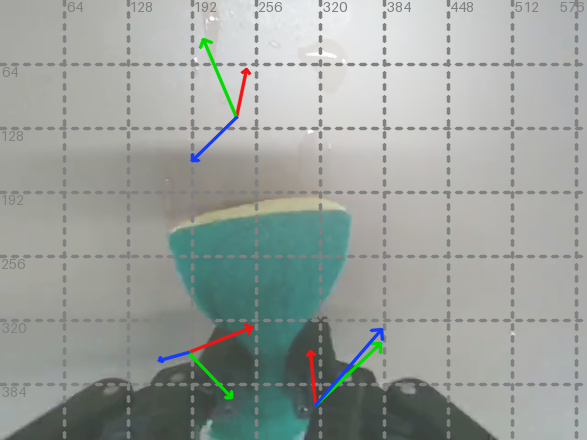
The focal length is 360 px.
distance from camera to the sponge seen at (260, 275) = 12.1 cm
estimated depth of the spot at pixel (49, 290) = 16.7 cm
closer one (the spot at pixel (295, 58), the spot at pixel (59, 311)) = The spot at pixel (295, 58)
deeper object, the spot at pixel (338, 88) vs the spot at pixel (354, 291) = The spot at pixel (354, 291)
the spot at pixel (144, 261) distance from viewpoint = 16.5 cm
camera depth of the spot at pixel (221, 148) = 15.0 cm
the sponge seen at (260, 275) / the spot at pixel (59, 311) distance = 11.8 cm
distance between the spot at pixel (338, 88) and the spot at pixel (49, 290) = 16.2 cm
